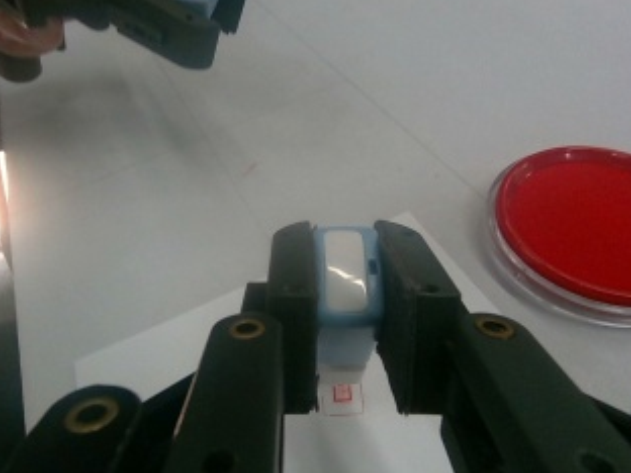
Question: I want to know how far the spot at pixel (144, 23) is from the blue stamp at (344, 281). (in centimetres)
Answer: That's roughly 14.0cm.

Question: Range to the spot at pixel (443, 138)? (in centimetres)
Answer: It's 22.3cm away.

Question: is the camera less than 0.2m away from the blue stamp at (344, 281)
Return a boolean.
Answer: true

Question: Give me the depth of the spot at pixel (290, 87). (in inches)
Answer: Close to 10.4in.

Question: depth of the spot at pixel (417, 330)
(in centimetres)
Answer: The depth is 7.3cm.

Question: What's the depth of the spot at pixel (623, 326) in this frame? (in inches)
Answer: 6.0in, roughly.

